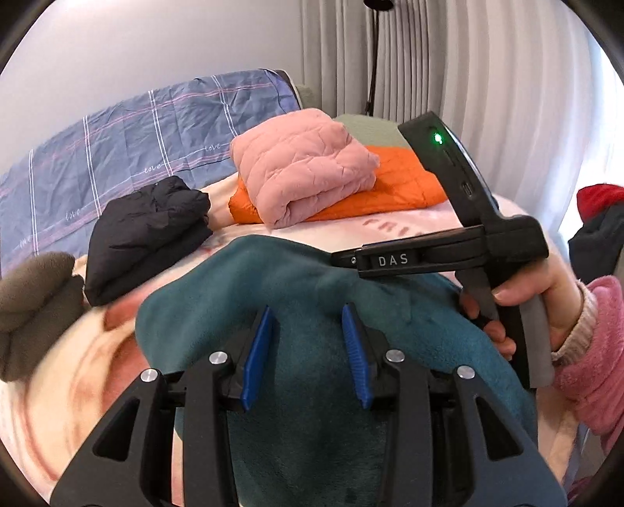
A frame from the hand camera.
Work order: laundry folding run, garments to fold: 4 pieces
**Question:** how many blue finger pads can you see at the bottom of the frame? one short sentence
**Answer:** There are two blue pads.

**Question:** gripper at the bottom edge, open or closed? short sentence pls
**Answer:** The gripper is open.

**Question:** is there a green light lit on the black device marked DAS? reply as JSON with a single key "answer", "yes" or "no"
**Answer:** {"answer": "yes"}

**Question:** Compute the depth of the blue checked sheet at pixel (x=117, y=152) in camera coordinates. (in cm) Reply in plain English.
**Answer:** 61.0 cm.

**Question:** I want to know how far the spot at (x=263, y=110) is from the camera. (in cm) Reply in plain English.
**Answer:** Its depth is about 89.1 cm.

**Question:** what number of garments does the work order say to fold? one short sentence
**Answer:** The work order says to fold 4 pieces.

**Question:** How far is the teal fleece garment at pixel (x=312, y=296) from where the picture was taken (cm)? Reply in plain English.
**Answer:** Close to 13.4 cm.

